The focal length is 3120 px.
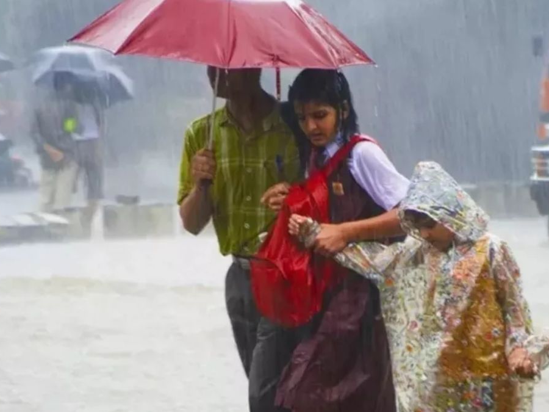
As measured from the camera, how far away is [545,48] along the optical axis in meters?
47.2

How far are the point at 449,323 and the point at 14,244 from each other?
75.7ft

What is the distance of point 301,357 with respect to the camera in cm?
954

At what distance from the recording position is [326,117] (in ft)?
30.8

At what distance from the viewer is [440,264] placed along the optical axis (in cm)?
912

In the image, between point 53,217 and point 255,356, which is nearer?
point 255,356

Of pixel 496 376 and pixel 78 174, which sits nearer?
pixel 496 376

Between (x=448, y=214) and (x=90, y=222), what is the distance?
24991mm

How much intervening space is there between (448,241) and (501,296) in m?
0.24

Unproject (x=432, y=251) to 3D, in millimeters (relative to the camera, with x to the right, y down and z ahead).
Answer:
(468, 135, 9214)

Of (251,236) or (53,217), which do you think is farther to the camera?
(53,217)

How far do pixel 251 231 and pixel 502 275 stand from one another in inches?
42.2

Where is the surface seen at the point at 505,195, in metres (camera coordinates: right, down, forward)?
(2.99, -0.13, 40.28)

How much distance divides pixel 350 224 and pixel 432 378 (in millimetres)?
558

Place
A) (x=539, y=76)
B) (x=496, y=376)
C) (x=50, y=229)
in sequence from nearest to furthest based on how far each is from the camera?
1. (x=496, y=376)
2. (x=50, y=229)
3. (x=539, y=76)

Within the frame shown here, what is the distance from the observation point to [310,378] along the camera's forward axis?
948 centimetres

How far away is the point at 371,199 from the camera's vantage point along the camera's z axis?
9505mm

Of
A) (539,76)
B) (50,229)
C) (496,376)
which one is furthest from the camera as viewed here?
(539,76)

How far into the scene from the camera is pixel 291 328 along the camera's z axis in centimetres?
960

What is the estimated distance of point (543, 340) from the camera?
8.77 meters

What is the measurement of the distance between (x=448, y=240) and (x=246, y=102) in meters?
1.05

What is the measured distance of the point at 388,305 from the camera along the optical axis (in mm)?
9458

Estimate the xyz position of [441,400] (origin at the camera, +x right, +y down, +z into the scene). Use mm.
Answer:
(488, 569, 9105)
